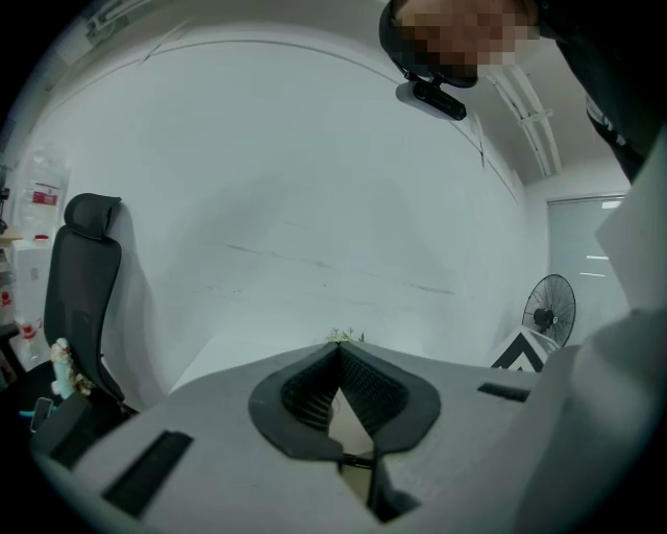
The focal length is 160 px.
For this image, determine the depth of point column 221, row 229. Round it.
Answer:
43 centimetres.
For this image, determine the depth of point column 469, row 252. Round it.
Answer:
76 centimetres.
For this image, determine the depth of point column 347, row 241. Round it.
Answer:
55 centimetres.
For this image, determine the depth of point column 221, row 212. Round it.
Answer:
42 centimetres.
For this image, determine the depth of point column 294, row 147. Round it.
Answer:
47 centimetres.
